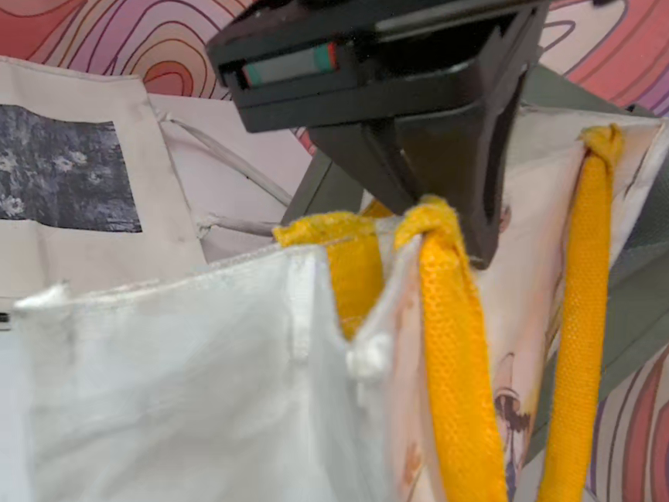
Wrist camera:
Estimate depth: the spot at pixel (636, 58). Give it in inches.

about 24.1 in

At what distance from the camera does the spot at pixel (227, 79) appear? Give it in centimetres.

about 15.7 cm

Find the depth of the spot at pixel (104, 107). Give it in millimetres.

about 582 mm

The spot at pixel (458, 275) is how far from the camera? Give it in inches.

about 5.8 in

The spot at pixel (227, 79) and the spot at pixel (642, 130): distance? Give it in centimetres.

about 18.2 cm

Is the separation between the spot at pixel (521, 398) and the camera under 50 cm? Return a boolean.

true

